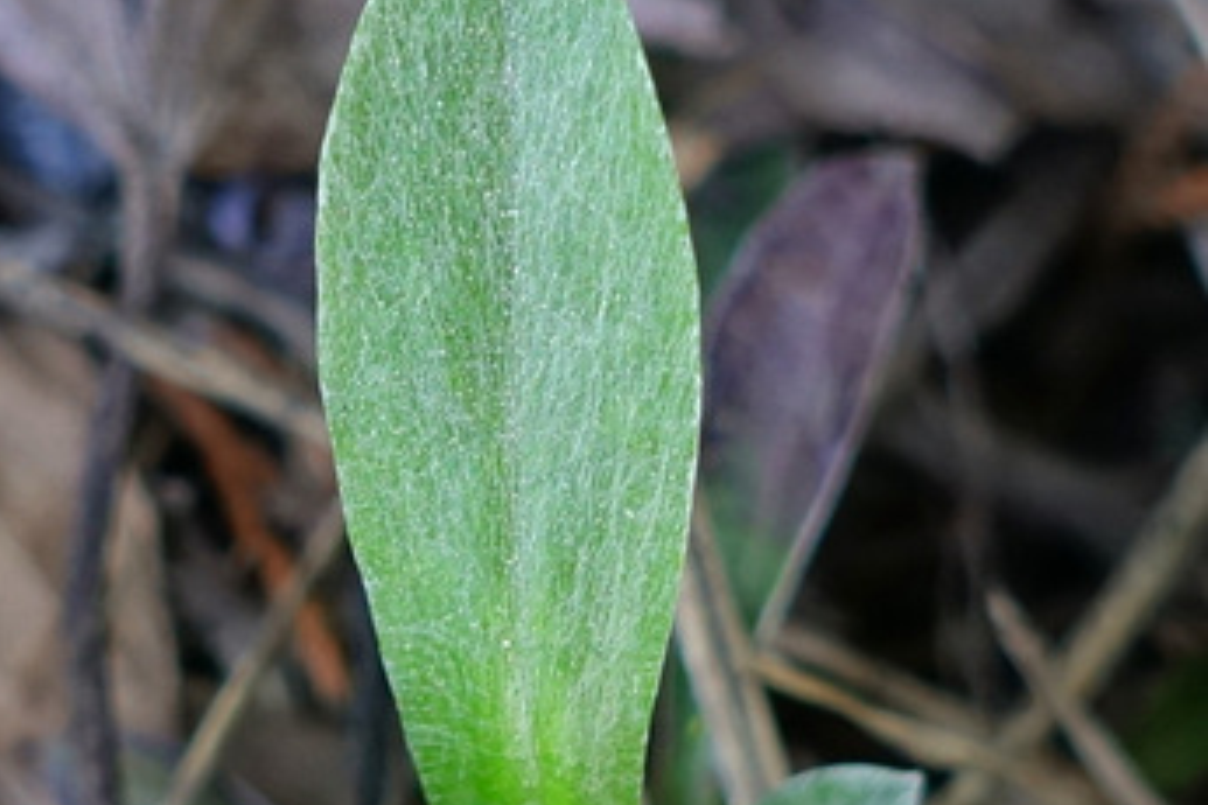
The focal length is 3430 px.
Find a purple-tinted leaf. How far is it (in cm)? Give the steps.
Pixel: (803, 362)
Edges: (744, 614), (859, 155)
Apparent span = sqrt((859 - 744)^2 + (614 - 155)^2) = 473 px
True span: about 2.4 cm
Distance from the camera = focal length * true span / apparent span = 3430 * 2.4 / 473 = 17.4 cm
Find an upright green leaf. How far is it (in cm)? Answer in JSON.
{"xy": [509, 379], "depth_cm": 14.7}
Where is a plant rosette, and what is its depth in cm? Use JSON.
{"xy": [533, 803], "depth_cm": 15.4}
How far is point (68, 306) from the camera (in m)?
0.187
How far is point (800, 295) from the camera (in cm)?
17.2
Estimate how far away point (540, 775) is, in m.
0.153
